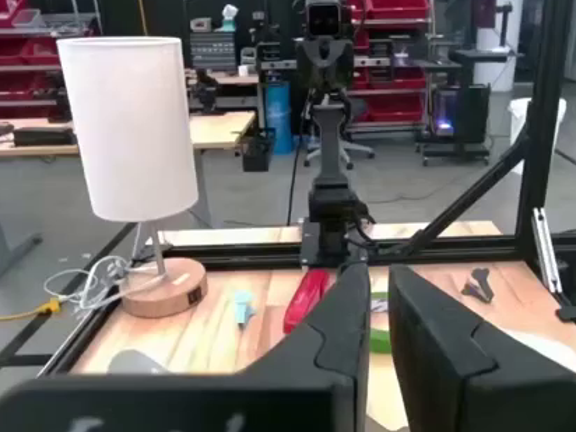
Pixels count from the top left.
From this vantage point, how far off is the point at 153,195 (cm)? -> approx. 67.4 cm
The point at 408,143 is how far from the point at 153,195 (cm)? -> approx. 414.7 cm
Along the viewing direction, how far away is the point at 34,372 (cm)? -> approx. 190.2 cm
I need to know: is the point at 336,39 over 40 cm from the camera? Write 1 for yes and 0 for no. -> 1
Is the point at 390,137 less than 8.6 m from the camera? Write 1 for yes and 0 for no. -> 1
